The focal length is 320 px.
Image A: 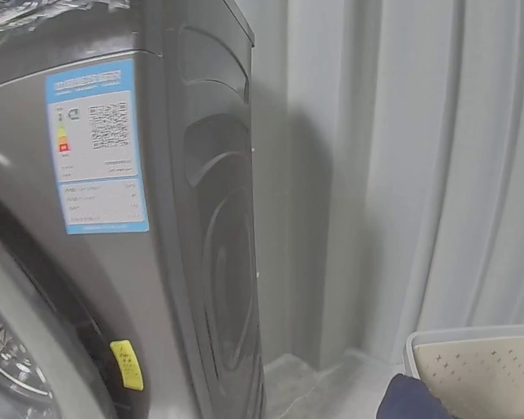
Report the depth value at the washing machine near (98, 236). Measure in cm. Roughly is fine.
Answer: Around 22 cm
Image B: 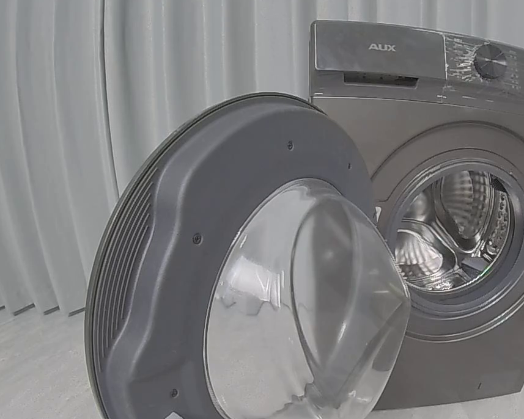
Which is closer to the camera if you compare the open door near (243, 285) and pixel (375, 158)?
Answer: The open door near (243, 285)
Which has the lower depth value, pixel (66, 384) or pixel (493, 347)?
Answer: Pixel (493, 347)
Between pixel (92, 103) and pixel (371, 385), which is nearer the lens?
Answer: Pixel (371, 385)
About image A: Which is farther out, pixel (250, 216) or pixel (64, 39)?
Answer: Pixel (250, 216)
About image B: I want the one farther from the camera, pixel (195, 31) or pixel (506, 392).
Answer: Pixel (195, 31)
